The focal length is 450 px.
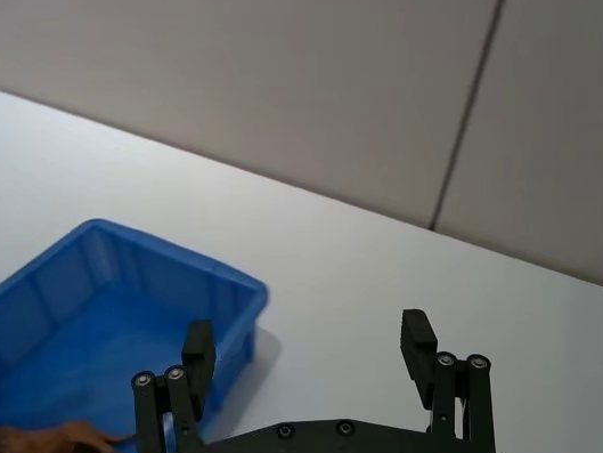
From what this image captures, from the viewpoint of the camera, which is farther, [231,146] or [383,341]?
[231,146]

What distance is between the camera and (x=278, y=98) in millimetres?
521

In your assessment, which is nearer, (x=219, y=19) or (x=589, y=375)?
(x=589, y=375)

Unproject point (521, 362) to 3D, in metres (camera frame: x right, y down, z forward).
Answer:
(0.189, 0.117, 0.390)

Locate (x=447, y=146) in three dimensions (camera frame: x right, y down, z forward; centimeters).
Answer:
(15.1, -8.3, 46.3)

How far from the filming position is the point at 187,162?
1.947 feet

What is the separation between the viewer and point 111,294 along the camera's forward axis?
409mm

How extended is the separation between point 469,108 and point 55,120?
575 mm

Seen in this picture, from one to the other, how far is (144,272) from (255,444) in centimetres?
30.3

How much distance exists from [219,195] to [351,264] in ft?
0.610

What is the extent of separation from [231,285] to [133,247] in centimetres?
9.5

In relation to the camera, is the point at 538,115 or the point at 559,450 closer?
the point at 559,450

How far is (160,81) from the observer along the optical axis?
585mm

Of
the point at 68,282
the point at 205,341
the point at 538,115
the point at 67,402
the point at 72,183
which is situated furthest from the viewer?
the point at 72,183

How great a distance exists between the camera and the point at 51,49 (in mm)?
634

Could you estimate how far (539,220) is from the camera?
463mm

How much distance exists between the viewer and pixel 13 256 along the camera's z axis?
450 mm

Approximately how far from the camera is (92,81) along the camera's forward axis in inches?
24.91

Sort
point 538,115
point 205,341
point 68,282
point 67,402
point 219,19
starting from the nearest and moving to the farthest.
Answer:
point 205,341, point 67,402, point 68,282, point 538,115, point 219,19

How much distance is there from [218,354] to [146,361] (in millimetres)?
102

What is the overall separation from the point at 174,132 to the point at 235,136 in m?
0.102

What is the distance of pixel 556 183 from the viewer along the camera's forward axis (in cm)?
43.4

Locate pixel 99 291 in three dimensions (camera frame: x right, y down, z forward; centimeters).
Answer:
(-18.5, 6.0, 40.9)
